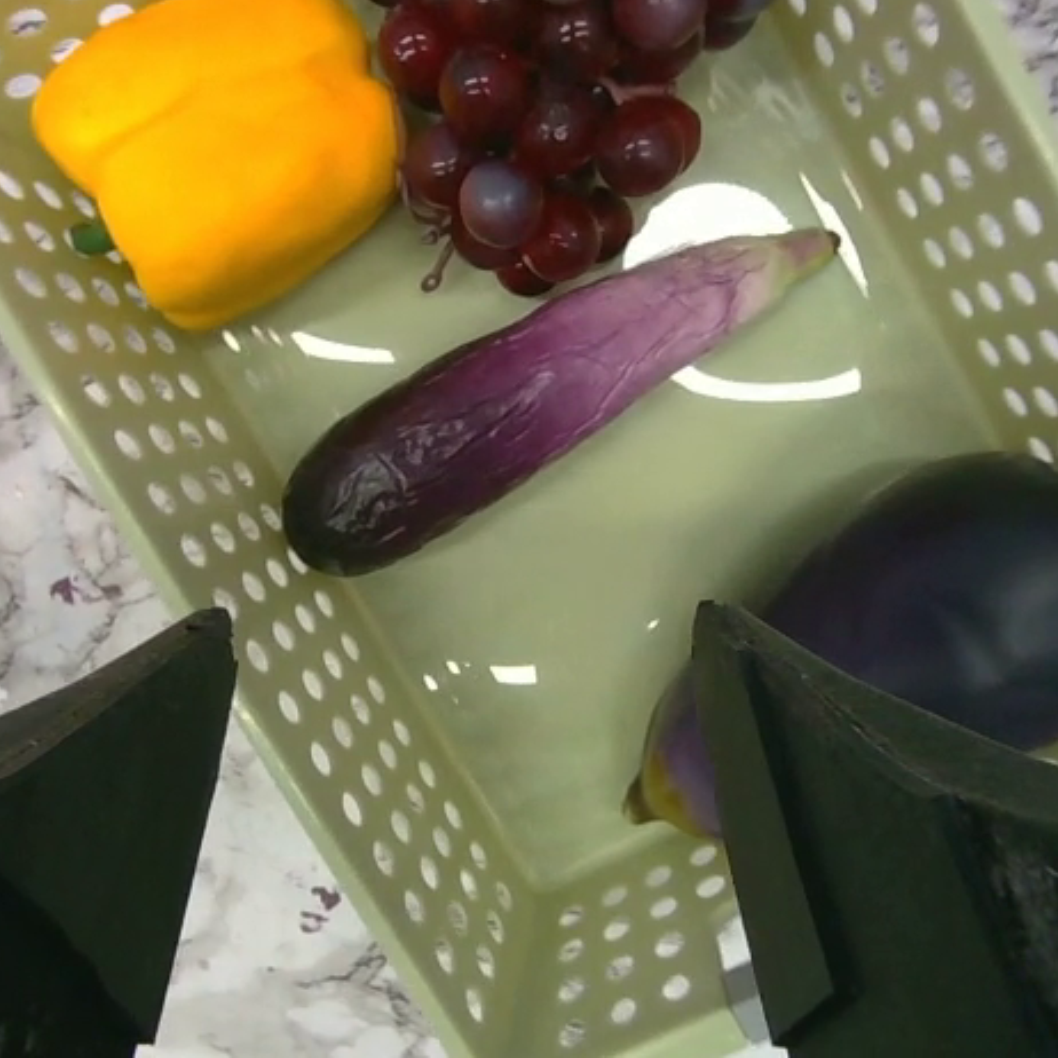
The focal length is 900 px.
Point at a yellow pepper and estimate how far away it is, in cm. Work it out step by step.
Pixel: (223, 120)
Opposite edges: (98, 205), (375, 78)
Size in pixels = √((375 − 98)² + (205 − 78)²) = 305 px
Actual size ≈ 7.2 cm
Depth = focal length × actual size ÷ size in pixels = 900 × 7.2 ÷ 305 = 21.2 cm
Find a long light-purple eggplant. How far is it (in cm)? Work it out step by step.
Pixel: (445, 440)
Opposite edges: (289, 541), (768, 236)
Size in pixels = √((768 − 289)² + (541 − 236)²) = 568 px
Actual size ≈ 15.7 cm
Depth = focal length × actual size ÷ size in pixels = 900 × 15.7 ÷ 568 = 24.9 cm
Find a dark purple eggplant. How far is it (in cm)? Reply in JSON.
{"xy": [990, 594], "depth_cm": 20.0}
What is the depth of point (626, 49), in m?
0.203
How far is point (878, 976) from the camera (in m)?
0.079
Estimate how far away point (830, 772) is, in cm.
8.9
